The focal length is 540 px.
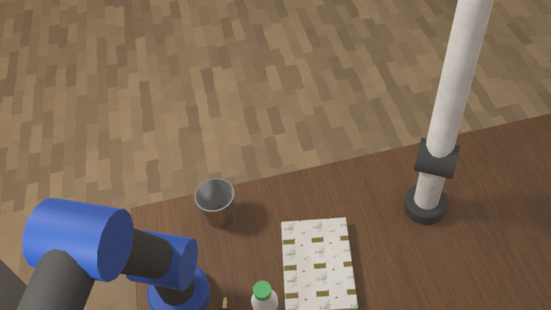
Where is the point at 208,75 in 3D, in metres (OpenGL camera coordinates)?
(-0.311, 0.365, -2.498)

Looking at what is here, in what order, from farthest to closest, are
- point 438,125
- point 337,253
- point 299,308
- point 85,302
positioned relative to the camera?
point 337,253
point 299,308
point 438,125
point 85,302

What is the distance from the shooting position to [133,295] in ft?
6.047

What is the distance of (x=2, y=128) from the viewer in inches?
94.09

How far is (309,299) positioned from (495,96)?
162.9 centimetres

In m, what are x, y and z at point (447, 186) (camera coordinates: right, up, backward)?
(0.368, -0.066, -1.154)

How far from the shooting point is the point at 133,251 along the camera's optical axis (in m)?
0.732

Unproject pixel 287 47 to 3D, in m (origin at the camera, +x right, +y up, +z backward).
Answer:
(0.057, 0.514, -2.581)

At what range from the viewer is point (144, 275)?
831 mm

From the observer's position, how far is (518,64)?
7.839ft

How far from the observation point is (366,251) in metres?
1.074

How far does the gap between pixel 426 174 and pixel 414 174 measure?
0.177 metres

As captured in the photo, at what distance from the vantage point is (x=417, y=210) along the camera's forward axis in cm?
108.3

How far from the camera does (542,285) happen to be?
39.48 inches

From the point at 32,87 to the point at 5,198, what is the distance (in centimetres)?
63.7

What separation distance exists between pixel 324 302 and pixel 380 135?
1304mm

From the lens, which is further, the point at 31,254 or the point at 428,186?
the point at 428,186

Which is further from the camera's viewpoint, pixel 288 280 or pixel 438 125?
pixel 288 280

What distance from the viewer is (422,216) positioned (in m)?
1.076

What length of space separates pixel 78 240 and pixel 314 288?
0.517 meters

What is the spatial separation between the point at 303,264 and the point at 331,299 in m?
0.088

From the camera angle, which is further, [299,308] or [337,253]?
[337,253]

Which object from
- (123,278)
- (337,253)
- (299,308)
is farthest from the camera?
(123,278)
